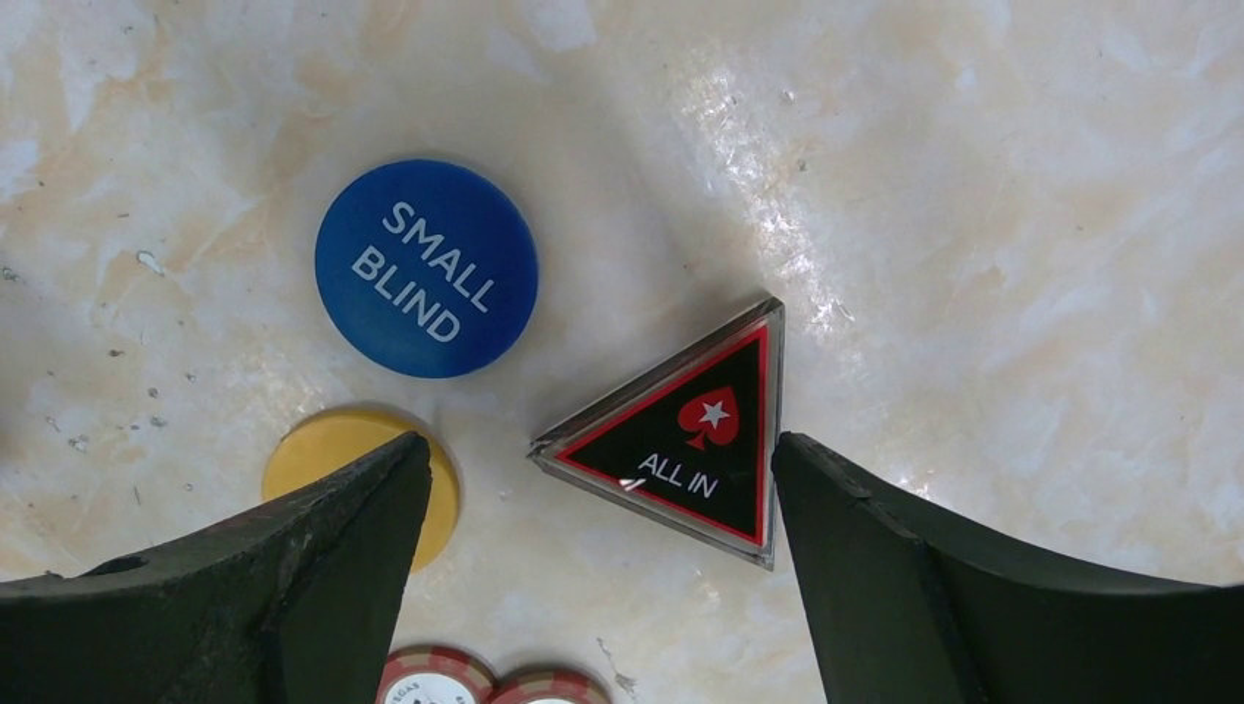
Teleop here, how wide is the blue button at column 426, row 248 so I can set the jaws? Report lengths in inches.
Approximately 1.9 in.
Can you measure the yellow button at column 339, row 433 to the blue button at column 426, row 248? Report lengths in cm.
5.1 cm
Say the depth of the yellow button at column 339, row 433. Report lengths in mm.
I'd say 151 mm.
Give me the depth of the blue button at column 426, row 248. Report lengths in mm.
About 138 mm from the camera.
